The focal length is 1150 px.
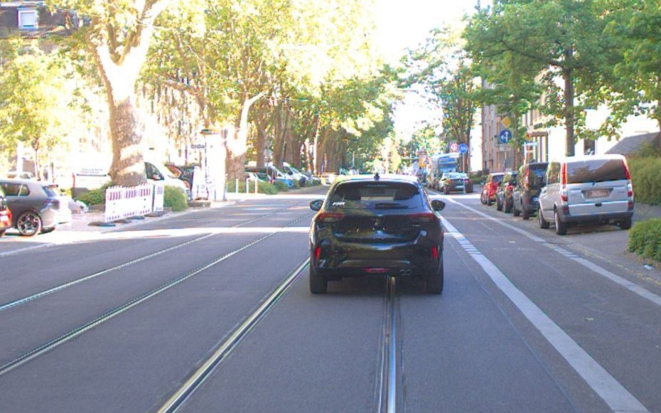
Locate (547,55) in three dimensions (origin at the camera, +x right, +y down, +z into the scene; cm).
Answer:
(635, -419, 3308)

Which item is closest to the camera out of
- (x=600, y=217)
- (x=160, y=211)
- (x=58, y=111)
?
(x=600, y=217)

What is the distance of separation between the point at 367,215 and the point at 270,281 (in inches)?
124

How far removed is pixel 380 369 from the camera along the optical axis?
907cm

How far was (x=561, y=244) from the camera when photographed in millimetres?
26185

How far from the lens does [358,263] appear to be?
1349 centimetres

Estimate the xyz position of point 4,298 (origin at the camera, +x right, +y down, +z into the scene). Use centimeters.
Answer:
(-411, 111, 1497)

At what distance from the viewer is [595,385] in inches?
333

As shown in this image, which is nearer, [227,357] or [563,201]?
[227,357]

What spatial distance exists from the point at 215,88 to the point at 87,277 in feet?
200

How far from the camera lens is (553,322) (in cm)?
1197

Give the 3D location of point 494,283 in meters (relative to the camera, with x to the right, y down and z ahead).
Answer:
(2.32, 1.04, 16.20)

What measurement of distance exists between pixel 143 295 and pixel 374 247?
3.23 metres

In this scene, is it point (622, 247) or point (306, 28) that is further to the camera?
point (306, 28)

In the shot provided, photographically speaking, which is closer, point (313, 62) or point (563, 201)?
point (563, 201)

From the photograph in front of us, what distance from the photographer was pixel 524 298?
46.5ft

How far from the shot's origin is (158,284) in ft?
53.3

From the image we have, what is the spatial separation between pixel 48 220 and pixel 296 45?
151 ft

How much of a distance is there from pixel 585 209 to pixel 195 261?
11.5 m

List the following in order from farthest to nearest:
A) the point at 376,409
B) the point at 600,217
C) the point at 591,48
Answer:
the point at 591,48, the point at 600,217, the point at 376,409

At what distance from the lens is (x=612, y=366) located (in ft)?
30.8

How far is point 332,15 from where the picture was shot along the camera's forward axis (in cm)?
7258

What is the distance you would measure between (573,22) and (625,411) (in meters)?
27.2
